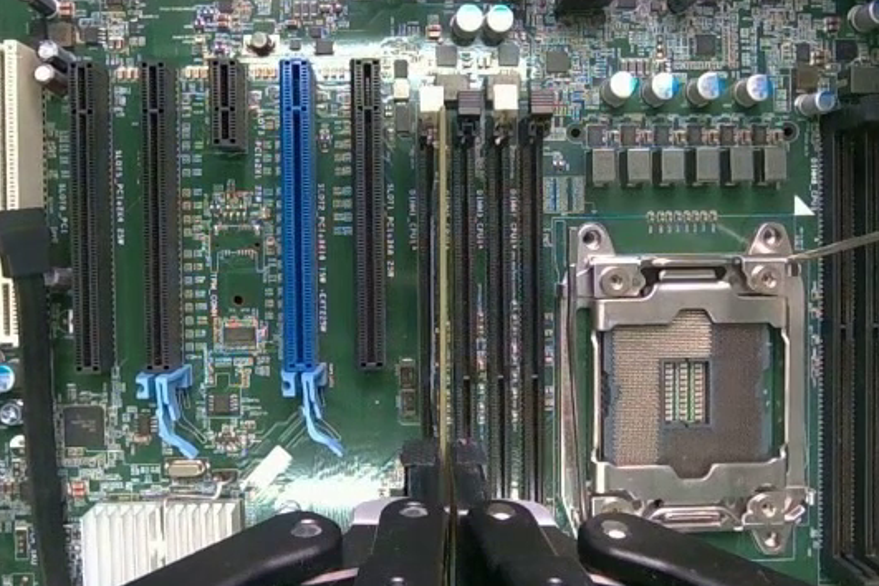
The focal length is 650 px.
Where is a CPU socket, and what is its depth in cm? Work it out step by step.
Pixel: (692, 376)
Opposite edges: (560, 389), (805, 389)
Size in pixels = 805 − 560 = 245 px
True size ≈ 7.6 cm
Depth = focal length × true size / size in pixels = 650 × 7.6 / 245 = 20.2 cm
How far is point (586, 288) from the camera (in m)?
0.196
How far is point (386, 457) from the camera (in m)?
0.197
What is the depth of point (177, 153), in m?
0.195
